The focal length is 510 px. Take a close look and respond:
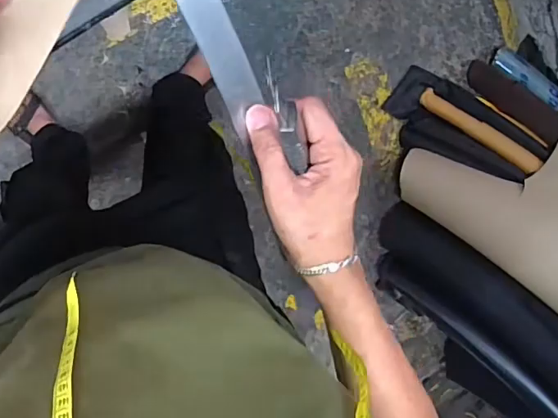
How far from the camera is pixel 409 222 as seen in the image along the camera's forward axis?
1643 mm

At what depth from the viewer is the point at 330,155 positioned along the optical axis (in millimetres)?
343

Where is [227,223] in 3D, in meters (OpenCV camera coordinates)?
(-0.062, 0.017, 0.606)

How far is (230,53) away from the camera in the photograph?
0.32 m

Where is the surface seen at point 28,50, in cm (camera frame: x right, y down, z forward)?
(-16.5, -12.2, 31.8)

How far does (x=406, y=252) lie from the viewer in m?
1.65

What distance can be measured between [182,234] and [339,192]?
26.4cm

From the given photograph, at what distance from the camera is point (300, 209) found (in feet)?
1.13

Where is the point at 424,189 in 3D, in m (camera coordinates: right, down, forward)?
(0.459, -0.078, 1.536)

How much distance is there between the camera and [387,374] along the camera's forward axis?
37.5 cm

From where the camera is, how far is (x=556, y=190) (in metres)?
1.36

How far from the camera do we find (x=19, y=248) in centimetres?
50.1

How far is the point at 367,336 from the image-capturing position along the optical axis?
372 mm
